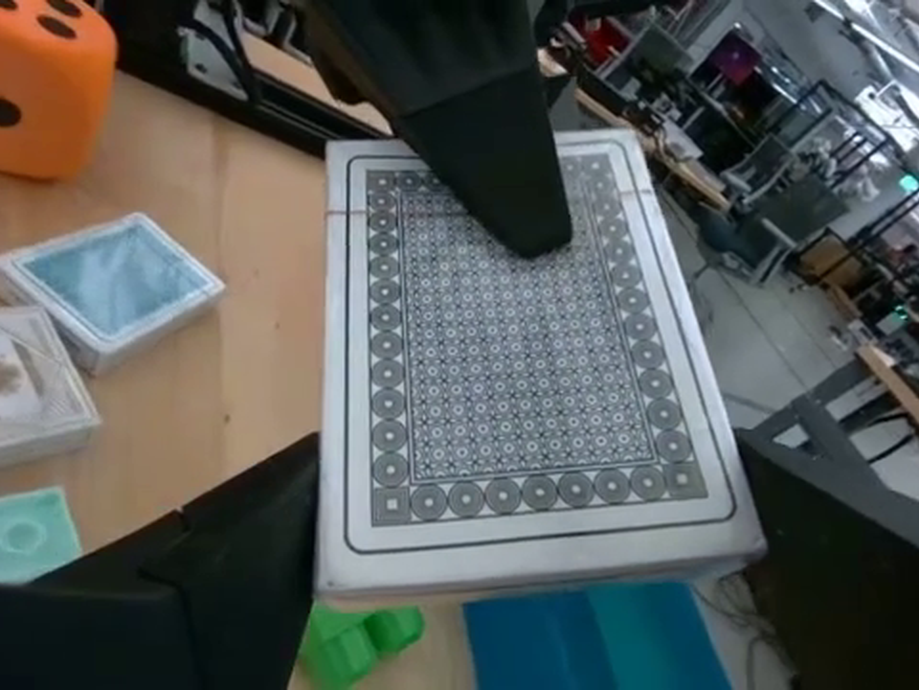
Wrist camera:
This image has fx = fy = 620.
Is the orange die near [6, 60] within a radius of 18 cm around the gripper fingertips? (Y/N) N
